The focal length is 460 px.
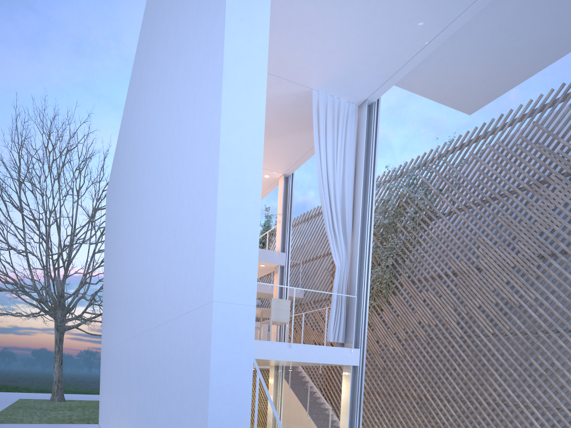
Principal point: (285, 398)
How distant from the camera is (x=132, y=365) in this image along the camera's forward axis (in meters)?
4.30

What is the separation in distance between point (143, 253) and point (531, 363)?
3.98m

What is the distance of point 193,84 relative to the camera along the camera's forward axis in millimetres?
2332

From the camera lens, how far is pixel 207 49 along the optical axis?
210 cm

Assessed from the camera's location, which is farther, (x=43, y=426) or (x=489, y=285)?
(x=43, y=426)

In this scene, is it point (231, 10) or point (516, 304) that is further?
point (516, 304)

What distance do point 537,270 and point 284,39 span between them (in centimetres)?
320

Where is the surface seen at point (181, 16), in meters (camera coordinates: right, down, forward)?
(-0.60, -2.20, 2.65)

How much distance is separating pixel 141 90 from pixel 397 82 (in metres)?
2.31

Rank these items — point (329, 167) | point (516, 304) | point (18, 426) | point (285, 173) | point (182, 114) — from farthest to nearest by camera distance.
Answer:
point (18, 426) > point (285, 173) > point (516, 304) > point (329, 167) > point (182, 114)

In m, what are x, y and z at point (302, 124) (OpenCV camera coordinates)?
(0.18, -2.87, 4.80)

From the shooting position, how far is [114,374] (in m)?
6.06

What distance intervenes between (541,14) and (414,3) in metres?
1.11

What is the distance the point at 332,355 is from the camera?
4.33 m

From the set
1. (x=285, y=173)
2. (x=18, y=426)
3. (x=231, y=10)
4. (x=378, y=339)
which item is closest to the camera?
(x=231, y=10)

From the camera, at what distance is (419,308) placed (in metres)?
6.05

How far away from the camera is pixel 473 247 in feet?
17.6

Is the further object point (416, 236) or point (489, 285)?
point (416, 236)

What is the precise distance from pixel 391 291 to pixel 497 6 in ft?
11.1

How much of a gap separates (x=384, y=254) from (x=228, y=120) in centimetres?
497

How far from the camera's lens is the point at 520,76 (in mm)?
4209

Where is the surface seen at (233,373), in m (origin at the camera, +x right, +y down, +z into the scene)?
(-0.22, -0.11, 1.96)

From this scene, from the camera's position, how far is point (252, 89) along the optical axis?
191 centimetres
